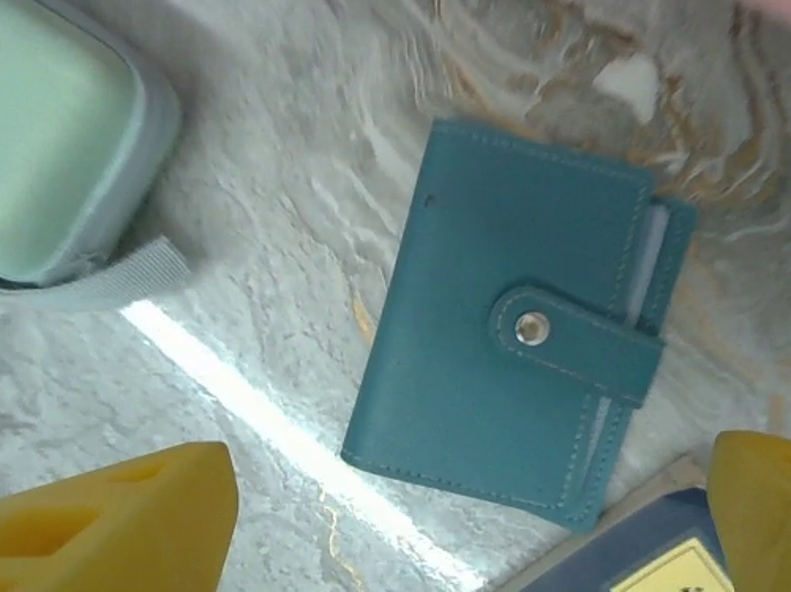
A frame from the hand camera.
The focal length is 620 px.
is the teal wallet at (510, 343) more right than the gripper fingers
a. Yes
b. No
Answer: a
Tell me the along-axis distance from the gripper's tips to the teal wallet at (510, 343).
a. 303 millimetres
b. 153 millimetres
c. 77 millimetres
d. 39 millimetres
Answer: c
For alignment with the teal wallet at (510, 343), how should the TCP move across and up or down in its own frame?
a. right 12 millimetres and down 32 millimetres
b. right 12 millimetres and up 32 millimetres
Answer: a
